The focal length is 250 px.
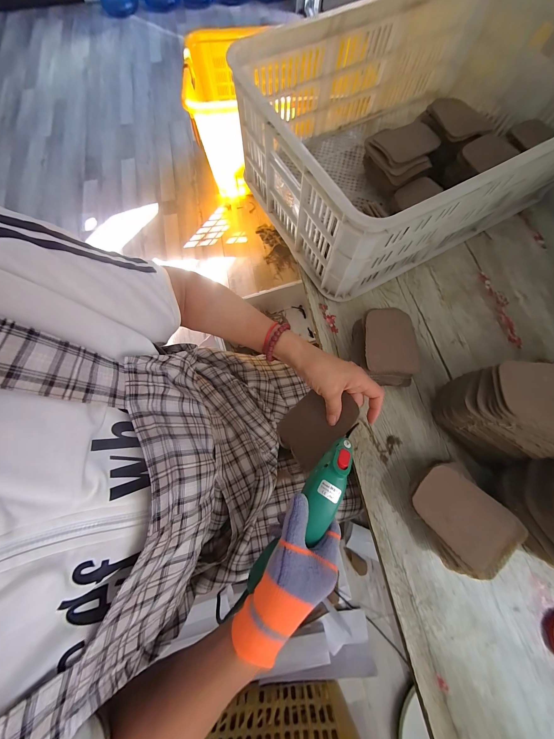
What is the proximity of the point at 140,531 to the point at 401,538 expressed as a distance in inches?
15.31

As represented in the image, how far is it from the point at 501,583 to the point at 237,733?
2.335 ft

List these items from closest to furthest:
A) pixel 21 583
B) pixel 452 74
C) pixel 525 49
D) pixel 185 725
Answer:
pixel 21 583 → pixel 185 725 → pixel 525 49 → pixel 452 74

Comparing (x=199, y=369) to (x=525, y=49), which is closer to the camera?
(x=199, y=369)

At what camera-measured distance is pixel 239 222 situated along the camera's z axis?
1347 millimetres

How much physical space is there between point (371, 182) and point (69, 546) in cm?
78.0

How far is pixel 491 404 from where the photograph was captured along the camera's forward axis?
1.112ft

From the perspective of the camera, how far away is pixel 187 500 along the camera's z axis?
0.223 metres

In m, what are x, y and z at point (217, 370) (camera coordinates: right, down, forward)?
(-0.109, 0.001, 0.448)

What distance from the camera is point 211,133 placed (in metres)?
1.105

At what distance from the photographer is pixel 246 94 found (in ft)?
1.356

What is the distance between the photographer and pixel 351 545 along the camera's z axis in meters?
0.851

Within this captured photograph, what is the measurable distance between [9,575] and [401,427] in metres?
0.477

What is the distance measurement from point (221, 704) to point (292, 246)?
67.5cm

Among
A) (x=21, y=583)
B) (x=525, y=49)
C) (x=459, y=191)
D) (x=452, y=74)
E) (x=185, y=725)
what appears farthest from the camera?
(x=452, y=74)

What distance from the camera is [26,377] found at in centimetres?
14.6

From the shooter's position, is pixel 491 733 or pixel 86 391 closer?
pixel 86 391

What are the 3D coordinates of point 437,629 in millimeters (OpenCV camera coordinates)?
(231, 374, 362)

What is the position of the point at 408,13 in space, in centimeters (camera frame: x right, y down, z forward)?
(26.8, -73.0, 50.7)

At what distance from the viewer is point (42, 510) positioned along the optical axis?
151 mm

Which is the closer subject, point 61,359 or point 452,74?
point 61,359

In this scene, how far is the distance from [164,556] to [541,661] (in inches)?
21.74

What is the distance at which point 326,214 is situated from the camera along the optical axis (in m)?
0.372
